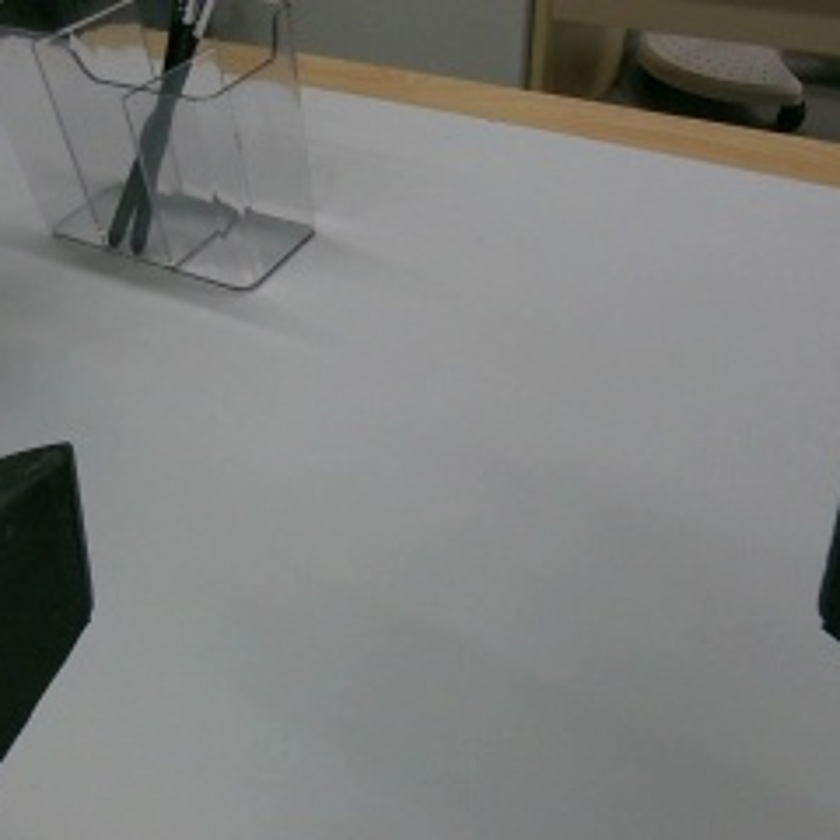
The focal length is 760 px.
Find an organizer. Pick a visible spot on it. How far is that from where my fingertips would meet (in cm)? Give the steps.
Where the fingertips would meet: pixel (444, 463), depth ≈ 11.2 cm
Organizer: pixel (159, 155), depth ≈ 29.8 cm
Forward = object depth - fingertip depth = 29.8 - 11.2 = 18.6 cm
Right of the fingertips ≈ -9.7 cm
Down from the fingertips ≈ -11.0 cm
Total distance = √(forward² + right² + down²) = √(18.6² + (-9.7)² + (-11.0)²) = 23.7 cm
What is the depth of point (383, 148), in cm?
42.0
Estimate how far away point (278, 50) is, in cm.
29.2
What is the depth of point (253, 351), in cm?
30.4
